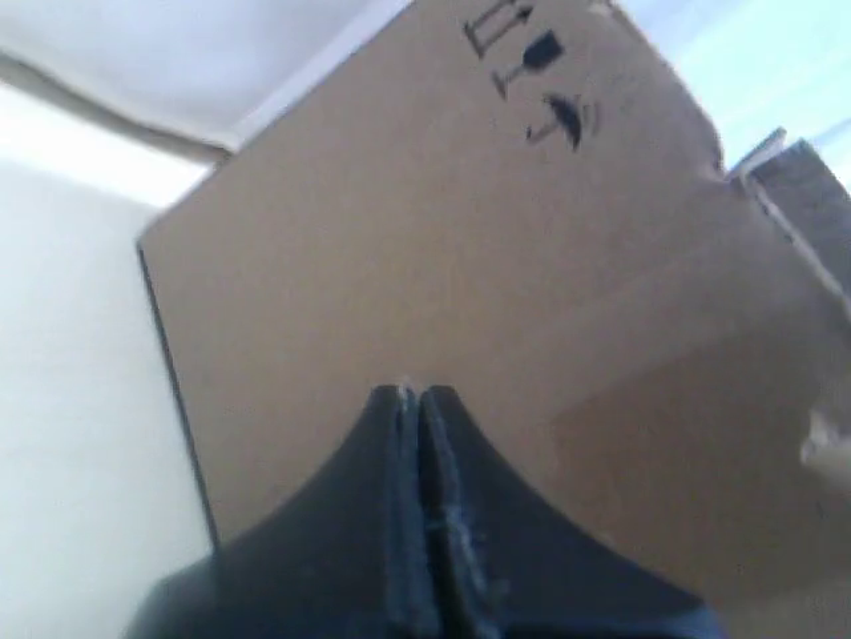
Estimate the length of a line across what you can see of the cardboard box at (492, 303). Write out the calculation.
Real span ≈ 21.1 cm
Opposite edges: (156, 303), (835, 303)
Span in the image = 835 - 156 = 679 px
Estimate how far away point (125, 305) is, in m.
0.247
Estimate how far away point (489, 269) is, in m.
0.178
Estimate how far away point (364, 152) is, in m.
0.200
